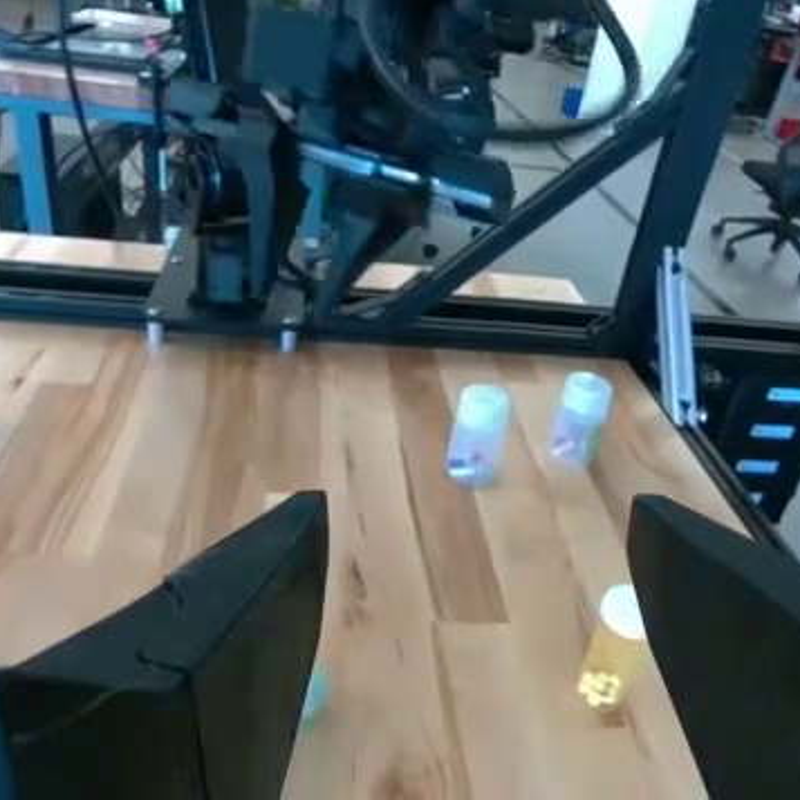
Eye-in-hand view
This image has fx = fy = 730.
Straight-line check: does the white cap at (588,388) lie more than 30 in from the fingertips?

No

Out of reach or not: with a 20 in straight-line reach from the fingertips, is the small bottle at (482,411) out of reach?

No

